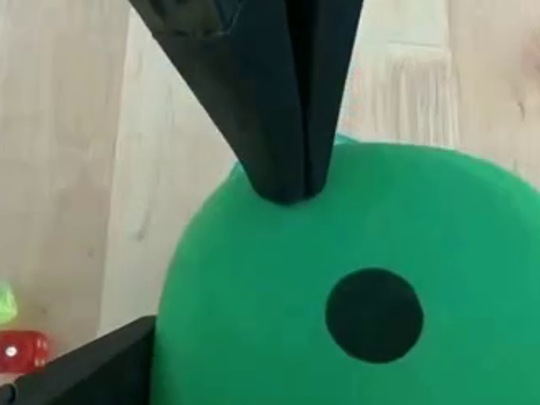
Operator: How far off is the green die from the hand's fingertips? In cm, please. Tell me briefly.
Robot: Estimated at 2.9 cm.
